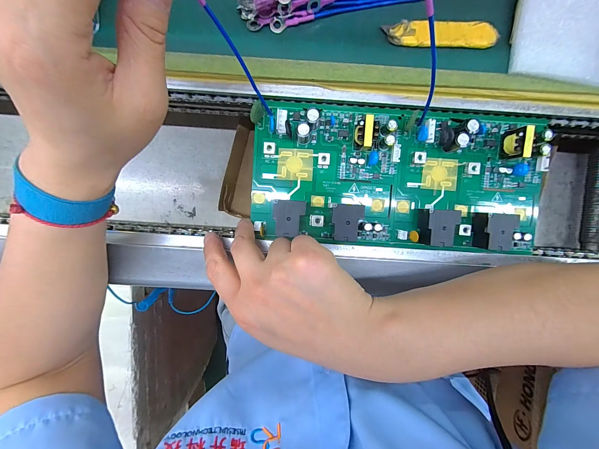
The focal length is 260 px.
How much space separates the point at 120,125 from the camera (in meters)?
0.126

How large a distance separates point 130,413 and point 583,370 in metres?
0.647

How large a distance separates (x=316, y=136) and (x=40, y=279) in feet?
0.753

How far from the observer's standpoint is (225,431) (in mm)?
191

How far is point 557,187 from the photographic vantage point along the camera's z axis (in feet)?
1.125

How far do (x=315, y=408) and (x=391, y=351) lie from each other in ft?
0.319

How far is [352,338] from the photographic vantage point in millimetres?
151

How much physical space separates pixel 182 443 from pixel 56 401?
0.107 metres

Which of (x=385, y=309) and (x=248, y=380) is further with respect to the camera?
(x=248, y=380)

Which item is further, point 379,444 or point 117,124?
point 379,444

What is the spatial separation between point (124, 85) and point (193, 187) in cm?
22.6

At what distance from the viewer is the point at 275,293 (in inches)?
6.22

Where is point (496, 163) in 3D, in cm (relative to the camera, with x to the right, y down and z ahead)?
(17.6, -5.4, 23.5)

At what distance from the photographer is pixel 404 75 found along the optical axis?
217 millimetres

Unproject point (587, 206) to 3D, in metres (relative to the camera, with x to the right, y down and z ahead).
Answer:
(0.346, -0.021, 0.316)

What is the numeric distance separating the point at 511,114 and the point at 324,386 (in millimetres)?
286

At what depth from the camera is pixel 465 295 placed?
16.9cm

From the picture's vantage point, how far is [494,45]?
0.218 meters

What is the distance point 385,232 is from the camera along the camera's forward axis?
0.241m

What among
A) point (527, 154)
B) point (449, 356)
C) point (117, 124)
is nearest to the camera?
point (117, 124)

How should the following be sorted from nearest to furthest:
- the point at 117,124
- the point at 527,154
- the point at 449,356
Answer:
the point at 117,124, the point at 449,356, the point at 527,154

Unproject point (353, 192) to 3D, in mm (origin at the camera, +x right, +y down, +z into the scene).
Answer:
(49, -29, 237)

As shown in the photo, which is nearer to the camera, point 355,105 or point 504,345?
point 504,345
